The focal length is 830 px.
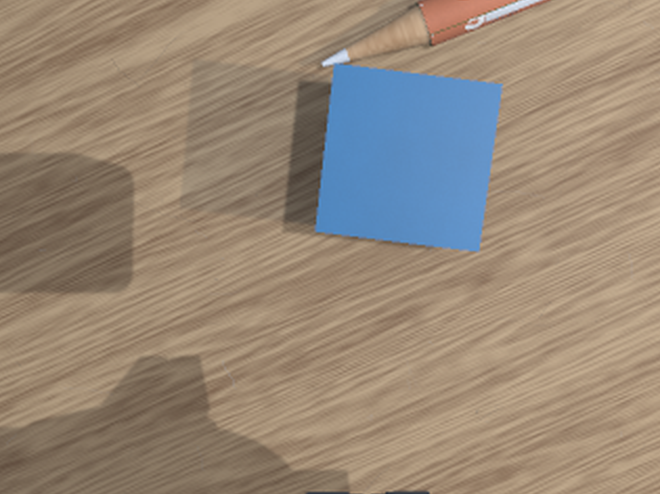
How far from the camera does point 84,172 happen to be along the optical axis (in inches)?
12.06

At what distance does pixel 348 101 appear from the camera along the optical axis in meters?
0.249

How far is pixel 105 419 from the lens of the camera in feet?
1.028

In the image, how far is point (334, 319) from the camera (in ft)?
0.999

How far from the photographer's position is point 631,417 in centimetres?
30.0

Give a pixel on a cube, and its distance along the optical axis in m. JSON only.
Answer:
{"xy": [407, 158], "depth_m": 0.249}

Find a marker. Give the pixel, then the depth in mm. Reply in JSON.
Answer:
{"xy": [470, 5], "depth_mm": 277}
